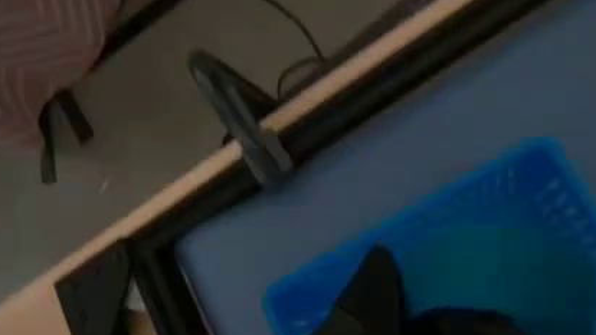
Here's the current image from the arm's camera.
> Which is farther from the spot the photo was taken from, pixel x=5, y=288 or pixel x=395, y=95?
pixel x=5, y=288
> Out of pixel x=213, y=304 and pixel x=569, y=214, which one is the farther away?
pixel x=213, y=304
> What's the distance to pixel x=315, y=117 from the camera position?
28.5 cm
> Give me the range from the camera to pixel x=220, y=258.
30.1 cm
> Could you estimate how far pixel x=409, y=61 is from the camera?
27.2 cm
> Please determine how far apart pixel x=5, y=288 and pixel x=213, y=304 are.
157.2 cm
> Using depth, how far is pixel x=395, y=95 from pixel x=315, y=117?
4.9 cm
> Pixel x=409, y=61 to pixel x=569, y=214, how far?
13.0 cm
